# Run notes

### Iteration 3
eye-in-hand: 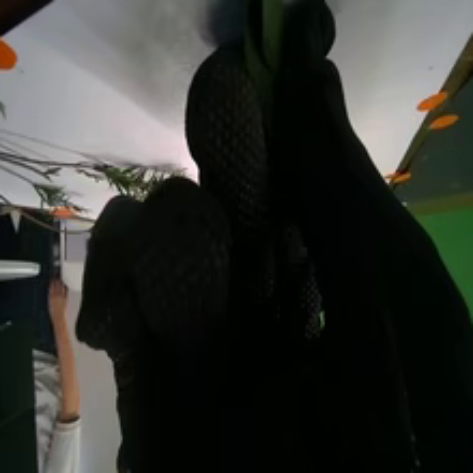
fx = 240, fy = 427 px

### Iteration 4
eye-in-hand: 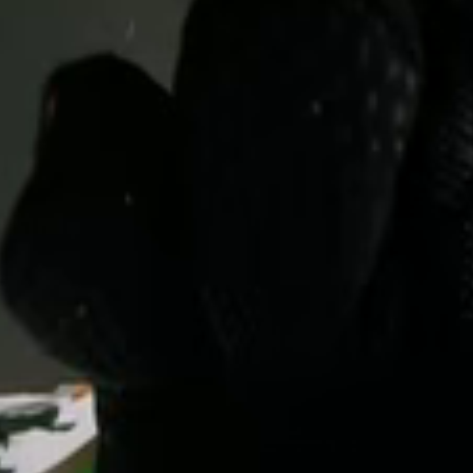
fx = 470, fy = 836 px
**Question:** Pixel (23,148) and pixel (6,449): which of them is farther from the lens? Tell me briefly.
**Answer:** Pixel (6,449), it's more distant.

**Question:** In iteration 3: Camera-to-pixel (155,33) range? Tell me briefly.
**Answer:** Maybe 8.5 centimeters.

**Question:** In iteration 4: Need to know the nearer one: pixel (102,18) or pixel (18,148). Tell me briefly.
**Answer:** The nearer one is pixel (102,18).

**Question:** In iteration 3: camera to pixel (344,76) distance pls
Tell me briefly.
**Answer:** It's roughly 10.6 centimeters from the lens.

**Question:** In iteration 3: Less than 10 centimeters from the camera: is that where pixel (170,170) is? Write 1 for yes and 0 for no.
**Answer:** 0

